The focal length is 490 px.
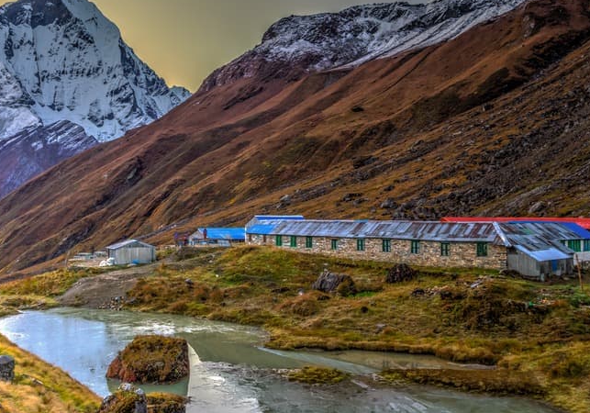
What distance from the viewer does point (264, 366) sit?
2902 centimetres

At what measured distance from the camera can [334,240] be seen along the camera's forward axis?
186ft

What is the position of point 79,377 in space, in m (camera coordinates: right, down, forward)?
(-11.69, 9.28, 26.22)

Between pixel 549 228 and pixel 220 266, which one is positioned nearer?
pixel 549 228

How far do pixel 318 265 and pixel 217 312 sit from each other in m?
13.6

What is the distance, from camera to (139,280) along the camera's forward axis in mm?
56364

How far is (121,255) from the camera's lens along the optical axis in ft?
235

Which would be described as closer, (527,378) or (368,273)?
(527,378)

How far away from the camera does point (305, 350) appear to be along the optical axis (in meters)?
33.1

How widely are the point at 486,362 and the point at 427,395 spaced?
6.75 metres

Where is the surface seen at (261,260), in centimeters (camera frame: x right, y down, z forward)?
(-385, 627, 5688)

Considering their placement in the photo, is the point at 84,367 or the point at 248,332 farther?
the point at 248,332

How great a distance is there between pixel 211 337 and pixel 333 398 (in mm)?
16389

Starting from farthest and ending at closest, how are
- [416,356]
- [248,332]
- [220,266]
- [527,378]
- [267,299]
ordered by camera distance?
[220,266], [267,299], [248,332], [416,356], [527,378]

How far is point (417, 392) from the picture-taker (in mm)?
24076

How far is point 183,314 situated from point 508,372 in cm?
3057

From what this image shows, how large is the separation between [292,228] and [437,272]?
24043 millimetres

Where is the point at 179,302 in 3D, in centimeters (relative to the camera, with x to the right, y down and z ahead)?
(-1171, 973, 4930)

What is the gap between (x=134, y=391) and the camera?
12.1 m

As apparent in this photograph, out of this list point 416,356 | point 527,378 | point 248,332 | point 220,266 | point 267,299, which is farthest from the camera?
point 220,266

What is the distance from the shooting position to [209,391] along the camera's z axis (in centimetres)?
2437

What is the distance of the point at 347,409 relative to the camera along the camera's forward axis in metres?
21.7

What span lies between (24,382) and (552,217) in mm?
62170
